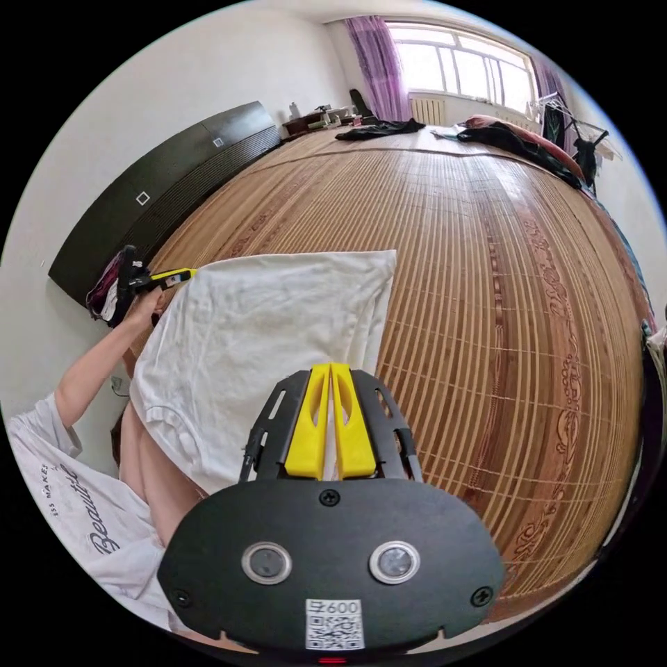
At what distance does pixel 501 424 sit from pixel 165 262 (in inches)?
50.99

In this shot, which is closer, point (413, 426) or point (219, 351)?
point (413, 426)

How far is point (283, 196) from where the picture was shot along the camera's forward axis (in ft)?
1.944

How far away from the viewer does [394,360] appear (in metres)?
0.262

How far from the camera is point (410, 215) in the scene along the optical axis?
0.378m

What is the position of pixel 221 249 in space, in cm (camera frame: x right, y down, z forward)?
(-37.8, -31.9, 55.8)

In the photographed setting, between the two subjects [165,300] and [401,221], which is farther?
[165,300]

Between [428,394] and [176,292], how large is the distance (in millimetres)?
762

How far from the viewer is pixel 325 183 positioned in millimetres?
549

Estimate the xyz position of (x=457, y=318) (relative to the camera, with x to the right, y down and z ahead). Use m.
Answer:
(0.186, -0.037, 0.260)

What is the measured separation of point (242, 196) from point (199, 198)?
993mm

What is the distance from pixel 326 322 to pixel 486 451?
29.1cm

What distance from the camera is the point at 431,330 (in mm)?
265

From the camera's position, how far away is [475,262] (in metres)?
0.287

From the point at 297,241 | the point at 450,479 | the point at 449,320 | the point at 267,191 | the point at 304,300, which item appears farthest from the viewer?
the point at 267,191

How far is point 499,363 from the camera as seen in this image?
0.685 feet

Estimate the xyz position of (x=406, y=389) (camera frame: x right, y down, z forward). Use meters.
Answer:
(0.096, 0.060, 0.241)

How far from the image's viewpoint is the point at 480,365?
222mm

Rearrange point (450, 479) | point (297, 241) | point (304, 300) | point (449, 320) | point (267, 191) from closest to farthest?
point (450, 479) → point (449, 320) → point (304, 300) → point (297, 241) → point (267, 191)

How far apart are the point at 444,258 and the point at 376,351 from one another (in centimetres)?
22.5

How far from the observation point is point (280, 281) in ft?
1.244

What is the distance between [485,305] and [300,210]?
53.5 cm
